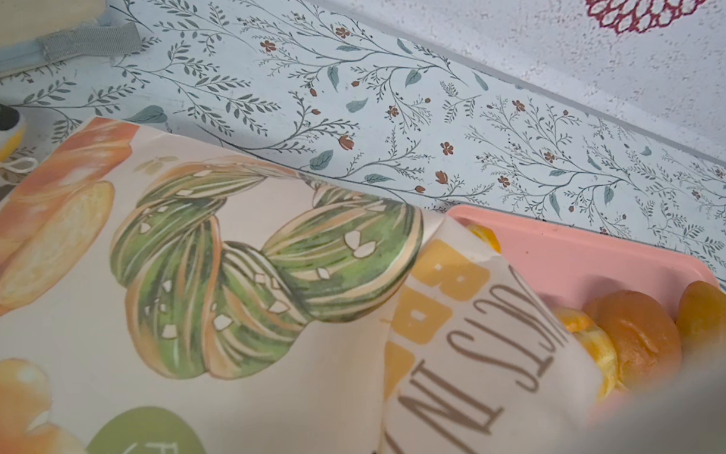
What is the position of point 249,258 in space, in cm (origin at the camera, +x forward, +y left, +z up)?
(14.6, 4.1, -1.1)

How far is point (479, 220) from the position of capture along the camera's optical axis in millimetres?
408

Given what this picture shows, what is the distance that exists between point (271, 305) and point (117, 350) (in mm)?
51

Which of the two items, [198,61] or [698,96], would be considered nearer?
[198,61]

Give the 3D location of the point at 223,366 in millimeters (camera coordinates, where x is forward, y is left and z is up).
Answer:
(126, 44, -42)

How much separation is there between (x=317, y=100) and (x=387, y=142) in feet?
0.265

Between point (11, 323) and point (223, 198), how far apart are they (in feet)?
0.268

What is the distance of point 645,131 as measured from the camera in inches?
23.75

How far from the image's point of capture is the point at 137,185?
6.89 inches

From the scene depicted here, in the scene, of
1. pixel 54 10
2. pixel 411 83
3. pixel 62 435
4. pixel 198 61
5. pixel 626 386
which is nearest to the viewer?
pixel 62 435

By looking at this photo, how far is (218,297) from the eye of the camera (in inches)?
5.44

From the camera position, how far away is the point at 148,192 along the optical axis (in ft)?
0.560

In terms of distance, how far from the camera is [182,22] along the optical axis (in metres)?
0.412

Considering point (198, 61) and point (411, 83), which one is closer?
point (198, 61)

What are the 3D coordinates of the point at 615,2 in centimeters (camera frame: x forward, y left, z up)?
(49.0, -30.9, 25.4)

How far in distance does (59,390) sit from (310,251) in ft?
0.286

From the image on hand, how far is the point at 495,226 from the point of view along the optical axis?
0.411m

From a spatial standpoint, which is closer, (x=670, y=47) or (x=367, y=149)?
(x=367, y=149)

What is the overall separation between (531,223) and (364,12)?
1.060ft

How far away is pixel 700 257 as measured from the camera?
50.3 centimetres

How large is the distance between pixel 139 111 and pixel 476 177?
328 millimetres

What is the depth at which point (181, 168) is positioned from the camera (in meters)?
0.179

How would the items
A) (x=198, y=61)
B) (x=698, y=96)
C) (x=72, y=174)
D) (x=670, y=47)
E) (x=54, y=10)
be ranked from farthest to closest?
1. (x=698, y=96)
2. (x=670, y=47)
3. (x=198, y=61)
4. (x=54, y=10)
5. (x=72, y=174)
